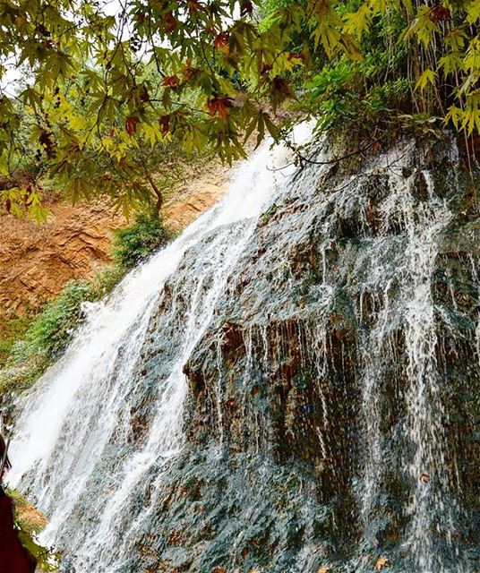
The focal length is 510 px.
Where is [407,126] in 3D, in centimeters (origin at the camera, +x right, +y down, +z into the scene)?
(183, -175, 553)

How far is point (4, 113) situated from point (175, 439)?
390cm

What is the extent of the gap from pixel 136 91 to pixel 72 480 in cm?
535

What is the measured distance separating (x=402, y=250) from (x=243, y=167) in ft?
27.0

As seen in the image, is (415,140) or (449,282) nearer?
(449,282)

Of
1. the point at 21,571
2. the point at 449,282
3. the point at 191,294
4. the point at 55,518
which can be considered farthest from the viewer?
the point at 191,294

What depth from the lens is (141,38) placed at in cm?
214

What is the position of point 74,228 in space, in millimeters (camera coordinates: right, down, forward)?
(-4145, -1449, 12688)

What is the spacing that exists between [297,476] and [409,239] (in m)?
2.52

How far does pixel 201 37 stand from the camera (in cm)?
202

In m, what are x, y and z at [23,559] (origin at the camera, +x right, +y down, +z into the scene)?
(-0.59, 0.74, 1.37)

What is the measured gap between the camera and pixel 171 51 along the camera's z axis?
214 cm

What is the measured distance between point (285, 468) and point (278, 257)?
2272mm

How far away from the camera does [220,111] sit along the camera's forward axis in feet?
6.38

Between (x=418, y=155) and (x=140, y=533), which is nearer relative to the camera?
(x=140, y=533)

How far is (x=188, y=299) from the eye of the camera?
656 centimetres

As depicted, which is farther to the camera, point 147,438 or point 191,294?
point 191,294

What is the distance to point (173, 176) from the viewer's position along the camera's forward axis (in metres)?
13.1

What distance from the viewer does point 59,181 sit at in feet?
6.89

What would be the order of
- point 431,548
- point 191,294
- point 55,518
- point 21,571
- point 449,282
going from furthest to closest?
point 191,294
point 55,518
point 449,282
point 431,548
point 21,571

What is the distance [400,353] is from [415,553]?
1.53m

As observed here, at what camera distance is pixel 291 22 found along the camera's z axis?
2.02 meters

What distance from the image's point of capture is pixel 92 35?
2531mm
